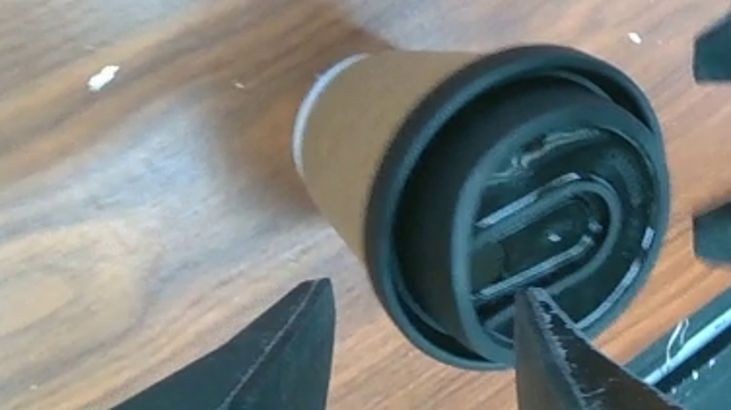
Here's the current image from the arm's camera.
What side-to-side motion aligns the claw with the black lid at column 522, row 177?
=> right: 22 mm
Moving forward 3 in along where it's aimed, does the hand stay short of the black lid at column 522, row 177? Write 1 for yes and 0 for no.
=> 0
